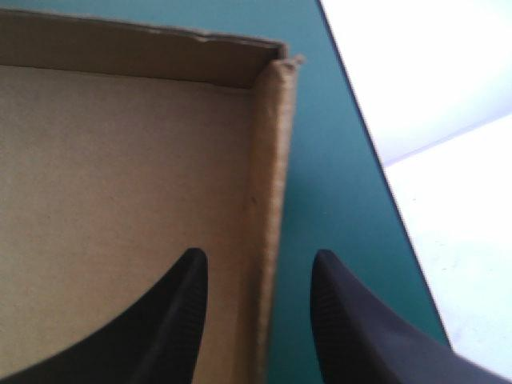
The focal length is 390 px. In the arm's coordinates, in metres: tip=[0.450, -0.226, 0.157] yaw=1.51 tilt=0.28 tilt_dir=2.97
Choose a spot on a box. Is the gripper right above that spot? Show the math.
Box: pixel (145, 134)
Spot straight below the gripper: (252, 222)
Offset right in the picture ≈ -0.055 m
Offset up in the picture ≈ 0.044 m
Picture right, in the arm's axes = (cos(yaw), sin(yaw)) = (cos(1.51), sin(1.51)) = (0.061, 0.998)
Picture up, in the arm's axes = (-sin(yaw), cos(yaw)) = (-0.998, 0.061)
Move = offset right · picture right + offset up · picture up = -0.055 · (0.061, 0.998) + 0.044 · (-0.998, 0.061) = (-0.047, -0.052) m
Goal = tip + move = (0.450, -0.226) + (-0.047, -0.052) = (0.403, -0.278) m
Length of the move = √((-0.047)² + (-0.052)²) = 0.070 m
Lined up (within 0.02 m)? 0.070 ≥ 0.02, so no
